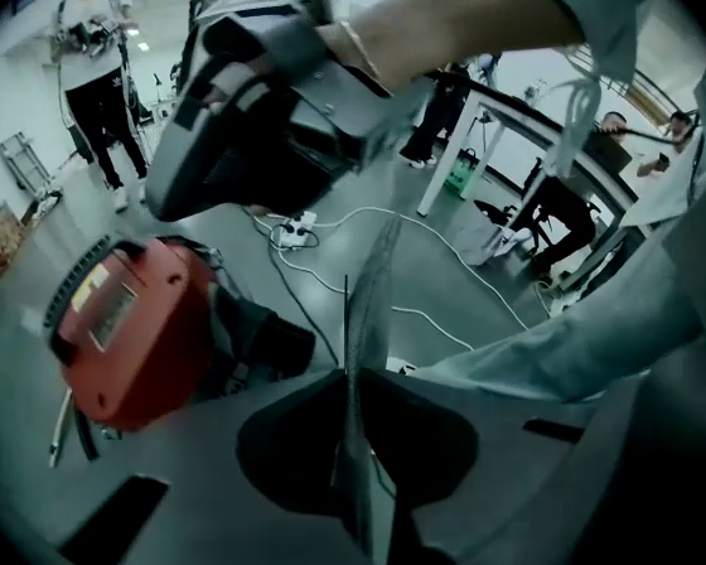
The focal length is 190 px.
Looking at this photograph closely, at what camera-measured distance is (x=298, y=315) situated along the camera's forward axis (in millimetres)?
627

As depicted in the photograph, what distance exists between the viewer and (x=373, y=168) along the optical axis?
1411mm

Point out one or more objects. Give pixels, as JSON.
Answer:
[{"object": "red plastic vacuum cleaner", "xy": [136, 336]}]

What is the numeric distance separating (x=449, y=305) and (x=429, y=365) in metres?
0.290

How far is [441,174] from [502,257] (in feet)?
2.302

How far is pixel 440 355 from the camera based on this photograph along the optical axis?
0.649m

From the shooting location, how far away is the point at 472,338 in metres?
0.709

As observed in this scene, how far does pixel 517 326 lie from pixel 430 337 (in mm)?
561

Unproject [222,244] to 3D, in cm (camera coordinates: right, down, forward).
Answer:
(-55.5, -16.2, 70.7)

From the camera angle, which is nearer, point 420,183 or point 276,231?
point 276,231

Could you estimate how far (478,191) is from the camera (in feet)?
5.756

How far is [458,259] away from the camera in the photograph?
96.3 cm

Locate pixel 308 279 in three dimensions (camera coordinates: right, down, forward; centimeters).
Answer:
(-16.9, -1.2, 70.9)

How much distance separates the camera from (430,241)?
0.999 m

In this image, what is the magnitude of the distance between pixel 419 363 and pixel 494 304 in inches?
22.18

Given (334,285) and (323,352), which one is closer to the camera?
(323,352)

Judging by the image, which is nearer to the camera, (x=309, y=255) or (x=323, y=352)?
(x=323, y=352)

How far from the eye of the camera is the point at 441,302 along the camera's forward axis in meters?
0.781
